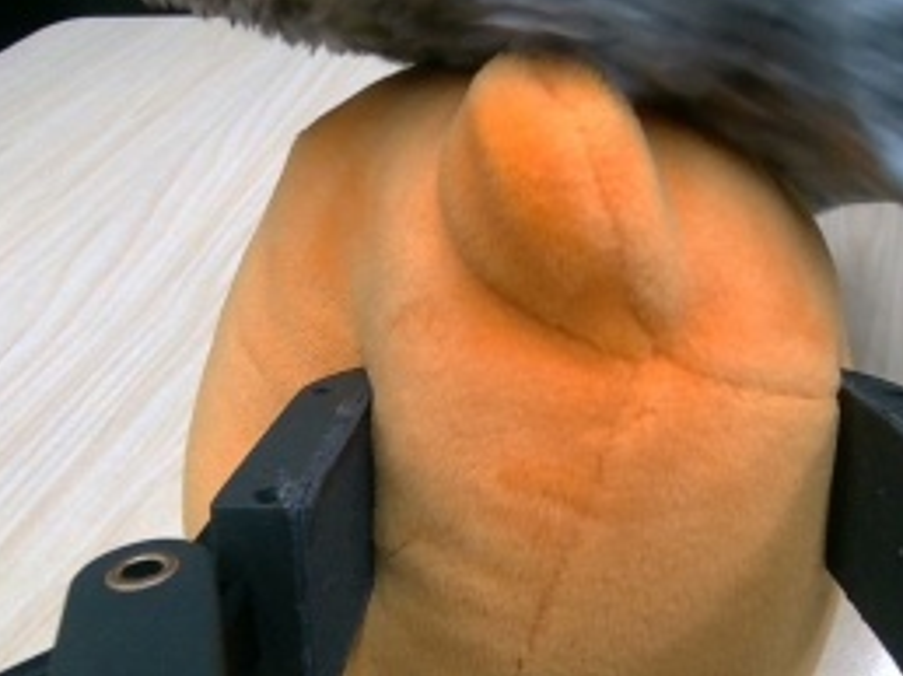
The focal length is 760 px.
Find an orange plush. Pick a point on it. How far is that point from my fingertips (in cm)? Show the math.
Where the fingertips would meet: at (596, 421), depth: about 11.4 cm
Orange plush: at (544, 460), depth: about 7.7 cm
Ahead = object depth - fingertip depth = 7.7 - 11.4 = -3.7 cm
Right of the fingertips: about -0.8 cm
Down from the fingertips: about 0.2 cm
Straight-line distance = sqrt(ahead^2 + right^2 + down^2) = sqrt((-3.7)^2 + (-0.8)^2 + 0.2^2) = 3.8 cm
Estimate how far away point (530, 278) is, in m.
0.077
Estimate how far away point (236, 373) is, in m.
0.103
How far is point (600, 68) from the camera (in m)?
0.082
